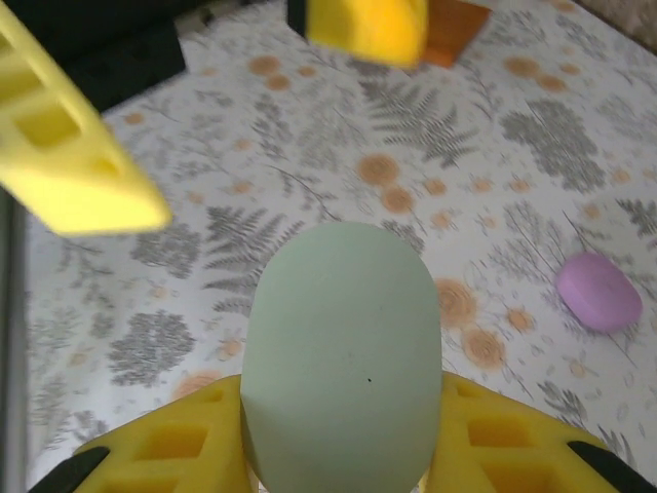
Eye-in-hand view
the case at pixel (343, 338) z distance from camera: 8.0 cm
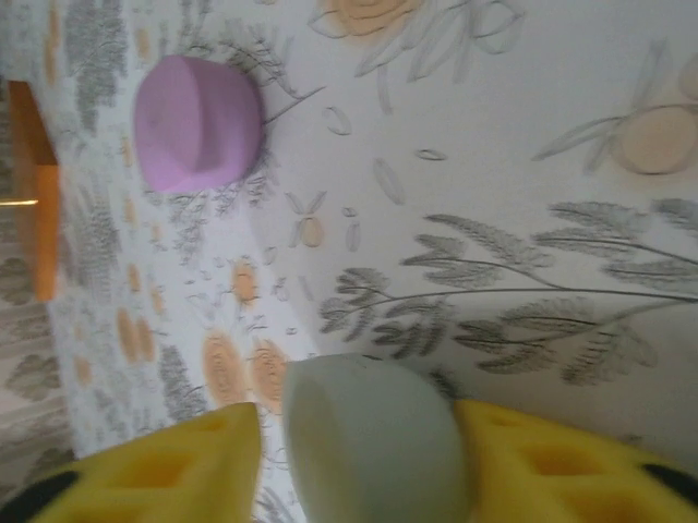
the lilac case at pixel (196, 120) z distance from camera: 12.3 cm
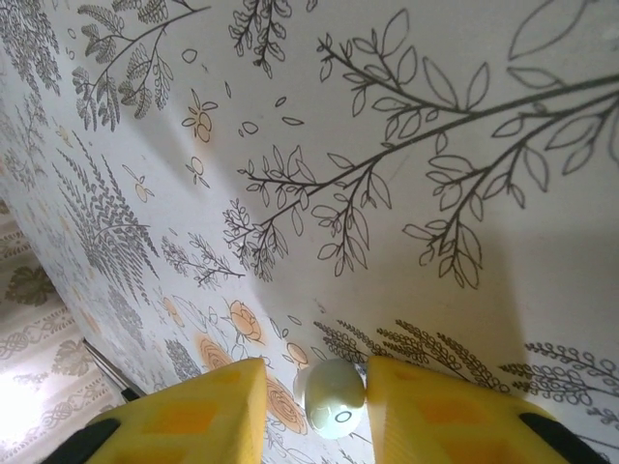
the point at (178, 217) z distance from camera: 13.4 cm
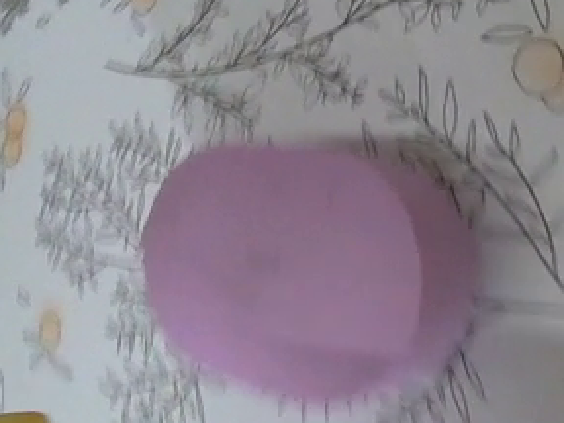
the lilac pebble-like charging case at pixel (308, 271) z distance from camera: 11.7 cm
